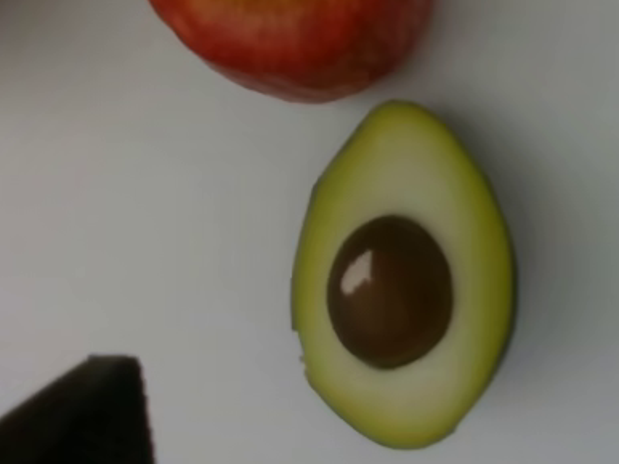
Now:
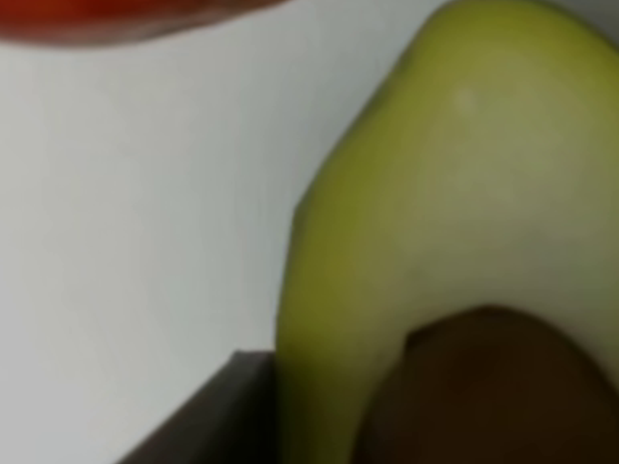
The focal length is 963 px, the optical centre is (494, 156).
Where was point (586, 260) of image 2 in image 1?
[423, 180]
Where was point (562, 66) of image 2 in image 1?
[416, 119]
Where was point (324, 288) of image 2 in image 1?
[327, 203]
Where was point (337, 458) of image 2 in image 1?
[330, 262]
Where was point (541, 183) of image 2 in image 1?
[408, 156]
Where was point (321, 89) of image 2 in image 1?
[322, 170]
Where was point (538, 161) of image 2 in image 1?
[406, 149]
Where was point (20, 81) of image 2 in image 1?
[183, 173]
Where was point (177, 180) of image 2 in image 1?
[252, 217]
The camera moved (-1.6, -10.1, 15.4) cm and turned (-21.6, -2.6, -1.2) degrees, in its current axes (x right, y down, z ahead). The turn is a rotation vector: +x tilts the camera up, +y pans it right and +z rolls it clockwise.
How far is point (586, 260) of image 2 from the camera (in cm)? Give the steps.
Match in image 1: (423, 180)
Lens distortion: small
Without the rotation = (423, 180) rotated by (21.6, 2.6, 1.2) degrees = (468, -199)
Parallax in y = -199 - 260 = -459 px
Pixels from centre = -199 - 156 = -355 px
Depth = (focal length × move down - pixels from centre × move ahead) / parallax = (963 × (-10.1) - (-355) × 15.4) / (-459) = (-9726.3 - (-5467)) / (-459) = -4259.3 / (-459) = 9.3 cm
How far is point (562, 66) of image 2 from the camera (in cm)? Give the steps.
Match in image 1: (416, 119)
Lens distortion: small
Without the rotation = (416, 119) rotated by (21.6, 2.6, 1.2) degrees = (460, -269)
Parallax in y = -269 - 66 = -335 px
Pixels from centre = -269 - 156 = -425 px
Depth = (focal length × move down - pixels from centre × move ahead) / parallax = (963 × (-10.1) - (-425) × 15.4) / (-335) = (-9726.3 - (-6545)) / (-335) = -3181.3 / (-335) = 9.5 cm
